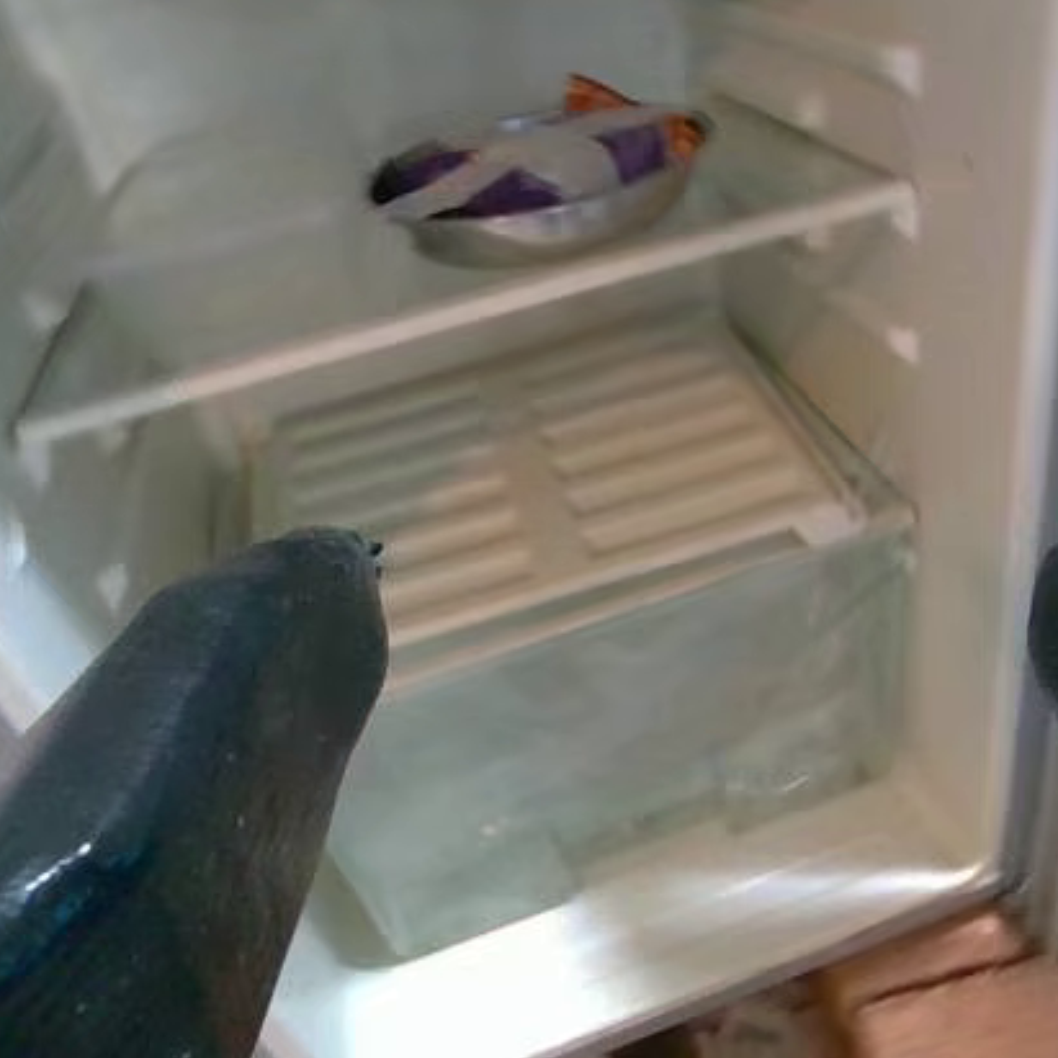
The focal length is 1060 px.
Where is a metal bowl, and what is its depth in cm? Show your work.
Pixel: (536, 238)
Opposite edges: (428, 254), (681, 196)
Size in the image = √((681 − 428)² + (254 − 196)²) = 260 px
Real size ≈ 11.2 cm
Distance from the camera = focal length × real size ÷ size in the image = 1060 × 11.2 ÷ 260 = 45.7 cm
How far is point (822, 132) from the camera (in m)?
0.514
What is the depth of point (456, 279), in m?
0.449
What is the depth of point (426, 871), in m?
0.612
